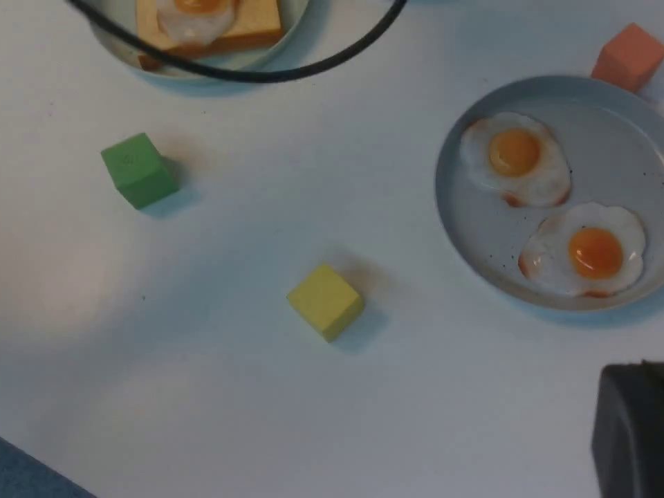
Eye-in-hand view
the yellow cube at 326,301 width (mm): 44
grip width for the green cube at 138,171 (mm): 38
range to the green cube at 138,171 (mm): 432
